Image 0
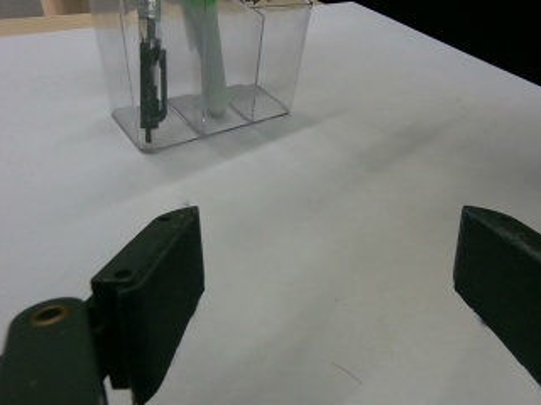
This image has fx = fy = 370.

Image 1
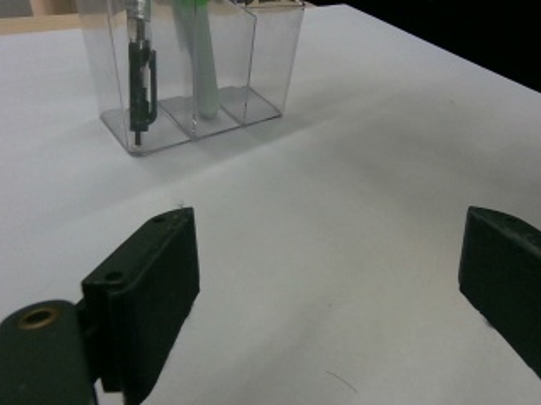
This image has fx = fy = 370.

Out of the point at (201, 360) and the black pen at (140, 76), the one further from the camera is the black pen at (140, 76).
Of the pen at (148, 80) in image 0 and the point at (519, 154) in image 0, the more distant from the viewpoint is the point at (519, 154) in image 0.
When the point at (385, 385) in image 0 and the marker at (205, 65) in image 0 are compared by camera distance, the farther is the marker at (205, 65) in image 0.
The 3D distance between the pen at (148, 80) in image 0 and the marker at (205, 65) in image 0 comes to 1.4 inches.
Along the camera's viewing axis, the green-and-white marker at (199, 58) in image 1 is 8.7 inches out.
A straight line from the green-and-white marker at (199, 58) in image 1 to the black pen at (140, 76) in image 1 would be 1.4 inches long.
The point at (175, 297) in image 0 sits 3.3 inches from the camera.
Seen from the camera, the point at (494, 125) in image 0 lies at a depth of 13.5 inches.
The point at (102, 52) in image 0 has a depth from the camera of 9.3 inches.
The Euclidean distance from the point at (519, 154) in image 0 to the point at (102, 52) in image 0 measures 13.4 inches.
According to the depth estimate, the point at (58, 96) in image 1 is 10.9 inches from the camera.
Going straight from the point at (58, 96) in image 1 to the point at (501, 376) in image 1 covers 12.8 inches.
